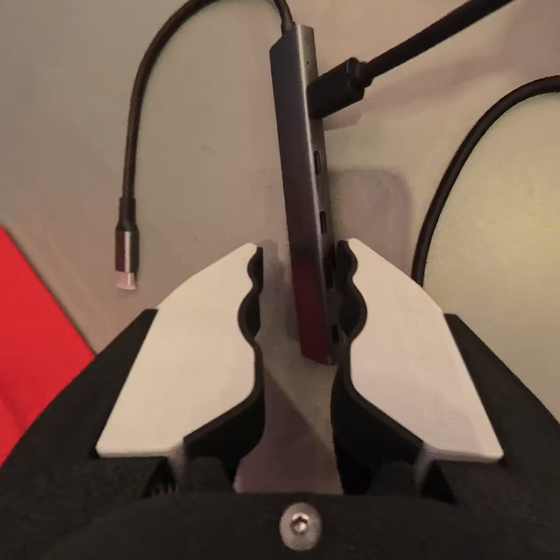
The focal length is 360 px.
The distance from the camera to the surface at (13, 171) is 22 centimeters.
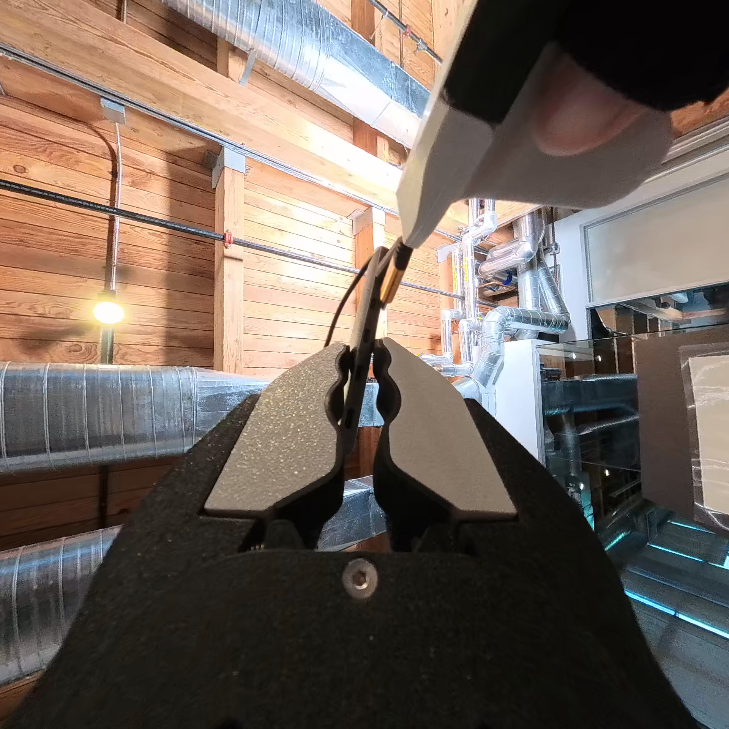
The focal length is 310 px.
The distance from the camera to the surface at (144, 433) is 142 centimeters.
